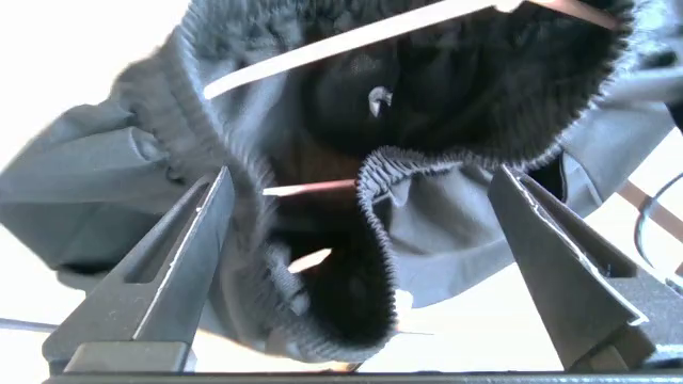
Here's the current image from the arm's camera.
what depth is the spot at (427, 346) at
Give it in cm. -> ~91.3cm.
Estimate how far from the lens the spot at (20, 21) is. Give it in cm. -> ~51.0cm.
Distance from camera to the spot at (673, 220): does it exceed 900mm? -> Yes.
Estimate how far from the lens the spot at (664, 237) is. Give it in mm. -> ~1290mm.
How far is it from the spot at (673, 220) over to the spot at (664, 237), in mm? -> ~70mm.
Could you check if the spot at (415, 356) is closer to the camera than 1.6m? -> Yes.
